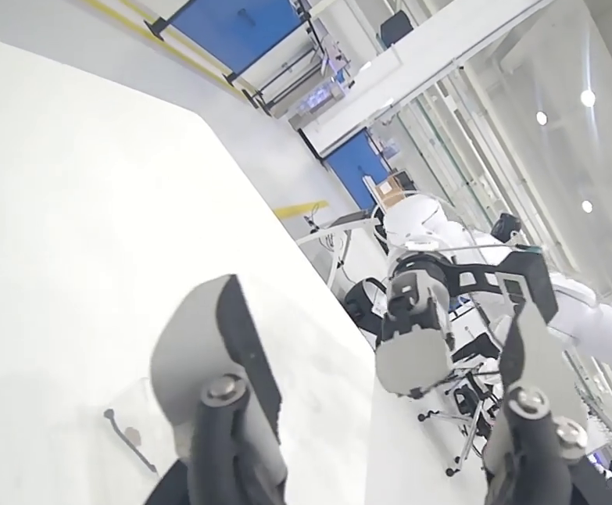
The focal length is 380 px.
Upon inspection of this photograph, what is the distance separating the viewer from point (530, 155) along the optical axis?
5.26 meters

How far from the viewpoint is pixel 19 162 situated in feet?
1.06

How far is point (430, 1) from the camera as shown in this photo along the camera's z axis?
16.623 ft

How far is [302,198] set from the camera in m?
4.00

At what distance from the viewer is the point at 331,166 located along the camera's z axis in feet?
17.80

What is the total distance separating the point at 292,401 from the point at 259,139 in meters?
3.86

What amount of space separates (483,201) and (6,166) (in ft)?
19.83

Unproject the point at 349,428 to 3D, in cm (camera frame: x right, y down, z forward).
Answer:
(5.7, 24.3, 48.9)

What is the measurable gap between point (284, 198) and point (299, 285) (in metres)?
2.96

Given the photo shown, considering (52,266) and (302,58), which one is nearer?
(52,266)

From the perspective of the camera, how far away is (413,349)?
26.9cm

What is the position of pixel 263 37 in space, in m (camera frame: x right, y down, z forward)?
(-0.379, -1.992, 3.818)

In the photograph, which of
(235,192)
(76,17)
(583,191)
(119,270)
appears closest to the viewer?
(119,270)

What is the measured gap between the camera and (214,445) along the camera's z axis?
7.2cm

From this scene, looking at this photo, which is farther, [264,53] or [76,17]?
[264,53]

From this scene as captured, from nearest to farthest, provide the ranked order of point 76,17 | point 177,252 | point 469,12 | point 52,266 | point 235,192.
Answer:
1. point 52,266
2. point 177,252
3. point 235,192
4. point 76,17
5. point 469,12

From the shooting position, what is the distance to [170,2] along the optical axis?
2.97m

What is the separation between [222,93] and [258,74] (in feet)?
2.56

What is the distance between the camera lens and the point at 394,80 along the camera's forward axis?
459.1cm

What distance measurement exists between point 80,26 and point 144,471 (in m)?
2.61

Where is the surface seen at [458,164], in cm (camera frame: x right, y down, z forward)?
(230.4, -136.3, 557.4)

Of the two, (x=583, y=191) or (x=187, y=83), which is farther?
(x=583, y=191)

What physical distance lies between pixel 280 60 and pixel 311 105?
761 mm
